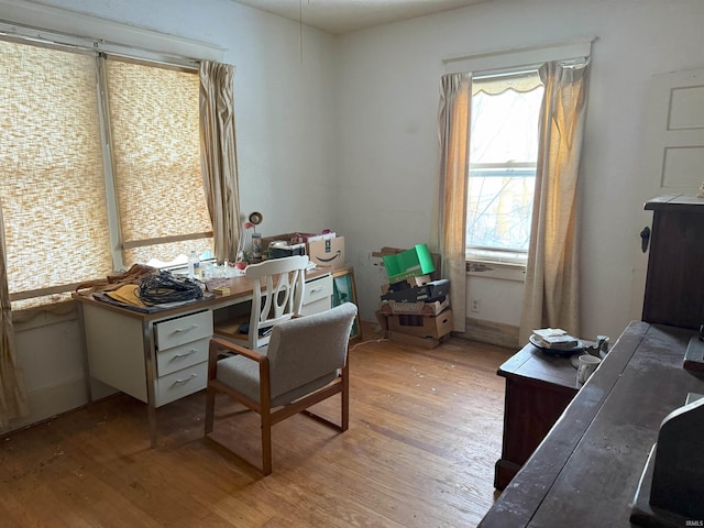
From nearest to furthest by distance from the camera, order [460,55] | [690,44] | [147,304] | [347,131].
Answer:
1. [147,304]
2. [690,44]
3. [460,55]
4. [347,131]

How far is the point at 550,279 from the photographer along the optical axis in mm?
3354

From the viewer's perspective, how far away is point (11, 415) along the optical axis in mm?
2461

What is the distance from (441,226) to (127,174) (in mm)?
2304

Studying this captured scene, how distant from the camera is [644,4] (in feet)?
9.55

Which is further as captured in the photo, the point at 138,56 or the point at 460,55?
the point at 460,55

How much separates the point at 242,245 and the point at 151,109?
1143 mm

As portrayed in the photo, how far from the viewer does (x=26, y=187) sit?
8.10ft

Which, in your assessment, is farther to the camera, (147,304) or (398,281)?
(398,281)

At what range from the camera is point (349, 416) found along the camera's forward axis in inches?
107

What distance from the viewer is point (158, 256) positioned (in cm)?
310

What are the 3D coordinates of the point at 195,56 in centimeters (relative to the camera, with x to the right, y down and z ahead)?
(-103, -136, 314)

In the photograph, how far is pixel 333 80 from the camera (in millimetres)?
4352

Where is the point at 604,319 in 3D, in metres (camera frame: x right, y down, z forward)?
(1.74, 0.38, 3.31)

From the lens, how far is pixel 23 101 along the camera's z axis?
94.7 inches

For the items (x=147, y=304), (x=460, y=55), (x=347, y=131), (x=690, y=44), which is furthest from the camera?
(x=347, y=131)

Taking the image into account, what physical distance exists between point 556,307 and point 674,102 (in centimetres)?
145

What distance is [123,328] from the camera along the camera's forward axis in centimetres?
244

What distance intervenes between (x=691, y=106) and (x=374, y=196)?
7.69 feet

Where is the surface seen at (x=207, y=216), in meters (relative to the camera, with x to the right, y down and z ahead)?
(-1.01, -0.33, 3.33)

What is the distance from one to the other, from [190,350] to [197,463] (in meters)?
0.56

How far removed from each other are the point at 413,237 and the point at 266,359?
90.2 inches
